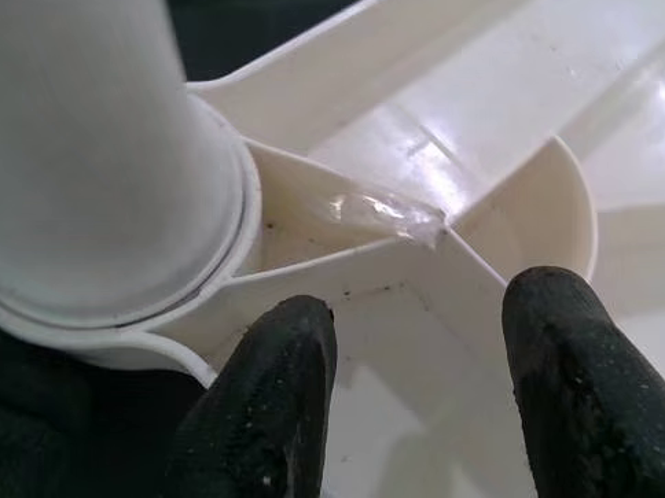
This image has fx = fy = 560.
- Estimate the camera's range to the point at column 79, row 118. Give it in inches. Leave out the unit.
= 3.2
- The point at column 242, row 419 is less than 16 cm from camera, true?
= yes
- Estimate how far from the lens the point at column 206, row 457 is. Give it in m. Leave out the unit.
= 0.063
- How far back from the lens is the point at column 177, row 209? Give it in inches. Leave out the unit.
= 4.0
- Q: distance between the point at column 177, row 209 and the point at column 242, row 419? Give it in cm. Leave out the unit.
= 4.8
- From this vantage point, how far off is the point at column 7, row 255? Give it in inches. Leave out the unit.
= 3.9
